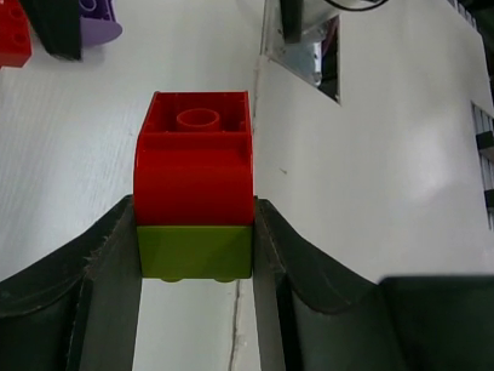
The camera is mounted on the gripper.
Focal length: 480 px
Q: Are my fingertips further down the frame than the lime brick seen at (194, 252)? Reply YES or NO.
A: NO
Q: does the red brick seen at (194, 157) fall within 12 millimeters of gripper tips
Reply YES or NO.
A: NO
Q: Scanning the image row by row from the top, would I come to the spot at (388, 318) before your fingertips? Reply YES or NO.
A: NO
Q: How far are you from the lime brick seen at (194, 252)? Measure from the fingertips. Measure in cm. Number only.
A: 2.0
